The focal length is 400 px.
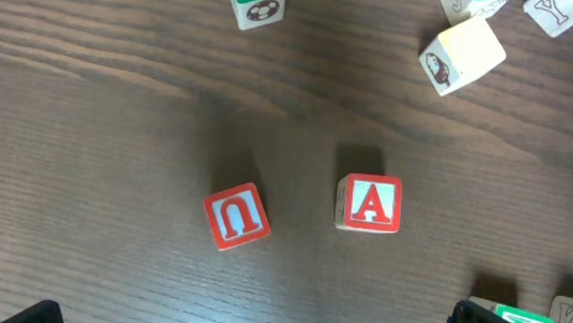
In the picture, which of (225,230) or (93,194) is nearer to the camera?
(225,230)

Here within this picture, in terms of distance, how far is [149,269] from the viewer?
0.23 metres

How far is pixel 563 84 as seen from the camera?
27.5cm

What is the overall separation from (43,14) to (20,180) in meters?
0.11

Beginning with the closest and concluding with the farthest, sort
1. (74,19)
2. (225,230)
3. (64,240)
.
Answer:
(225,230) → (64,240) → (74,19)

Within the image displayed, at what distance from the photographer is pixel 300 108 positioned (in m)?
0.26

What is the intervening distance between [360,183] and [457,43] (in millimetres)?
99

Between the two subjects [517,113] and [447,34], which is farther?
[517,113]

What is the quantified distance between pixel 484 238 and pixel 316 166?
0.364 feet

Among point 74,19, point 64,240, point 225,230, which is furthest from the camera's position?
point 74,19

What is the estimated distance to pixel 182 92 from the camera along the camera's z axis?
0.26m

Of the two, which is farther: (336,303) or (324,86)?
(324,86)

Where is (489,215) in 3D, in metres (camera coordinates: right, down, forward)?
(0.124, 0.034, 0.256)

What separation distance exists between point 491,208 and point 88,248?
0.819 feet

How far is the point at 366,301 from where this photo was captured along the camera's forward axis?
241 mm

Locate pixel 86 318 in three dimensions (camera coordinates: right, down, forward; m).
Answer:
(-0.121, 0.095, 0.228)

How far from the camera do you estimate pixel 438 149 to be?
26.1cm

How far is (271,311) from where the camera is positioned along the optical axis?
23.6 centimetres

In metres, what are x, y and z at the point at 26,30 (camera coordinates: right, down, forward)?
(-0.174, -0.088, 0.258)

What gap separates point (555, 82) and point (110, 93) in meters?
0.29

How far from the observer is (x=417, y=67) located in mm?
270

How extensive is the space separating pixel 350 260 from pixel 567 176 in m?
0.15

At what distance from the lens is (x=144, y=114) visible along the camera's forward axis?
253 millimetres
